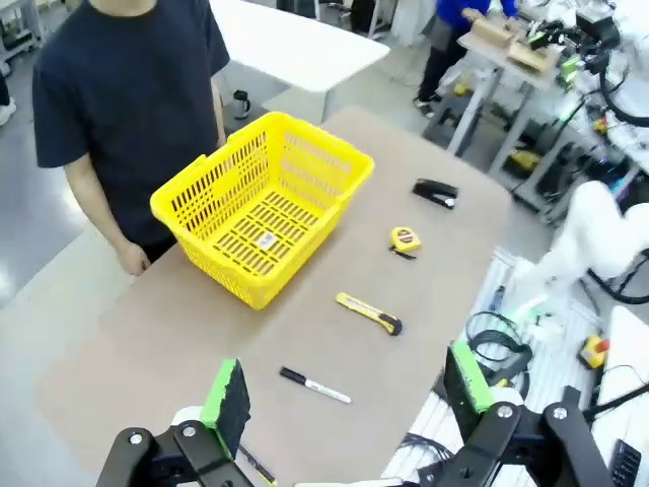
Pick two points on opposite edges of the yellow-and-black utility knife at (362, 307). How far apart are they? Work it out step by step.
Physical span ≈ 14.3 cm
Edges: (339, 293), (401, 330)
Apparent span = √((401 - 339)² + (330 - 293)²) = 72 px
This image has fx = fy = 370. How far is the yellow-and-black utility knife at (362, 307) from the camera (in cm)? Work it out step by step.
Depth = focal length × physical span / apparent span = 370 × 14.3 / 72 = 73.5 cm
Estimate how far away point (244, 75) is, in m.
2.644
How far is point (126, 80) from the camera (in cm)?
56.3
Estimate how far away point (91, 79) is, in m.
0.515
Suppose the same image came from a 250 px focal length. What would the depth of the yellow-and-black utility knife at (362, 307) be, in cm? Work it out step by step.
Depth = focal length × physical span / apparent span = 250 × 14.3 / 72 = 49.7 cm
